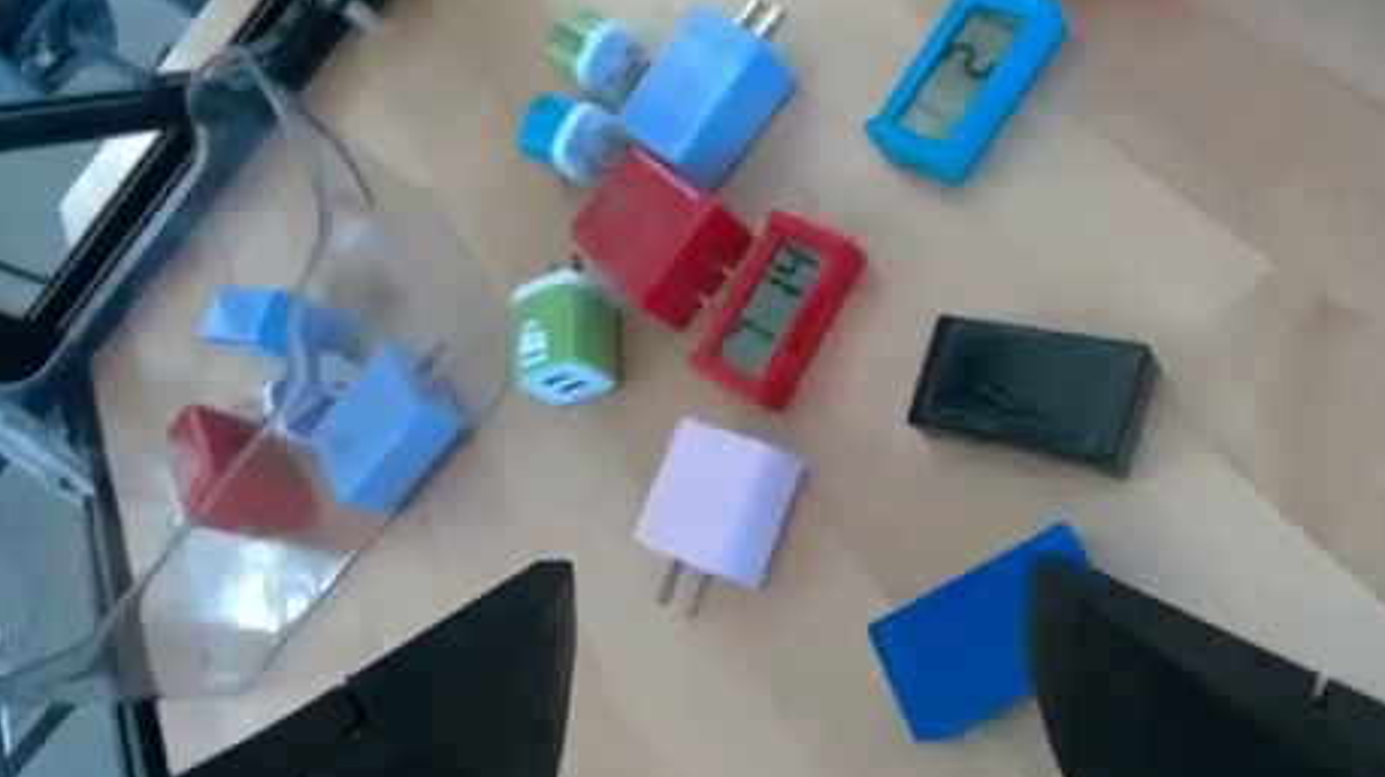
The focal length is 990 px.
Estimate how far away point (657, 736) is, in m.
0.324
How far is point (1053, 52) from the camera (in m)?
0.316
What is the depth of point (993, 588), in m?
0.263
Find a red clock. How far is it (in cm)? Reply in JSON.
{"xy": [805, 261], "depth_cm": 33.2}
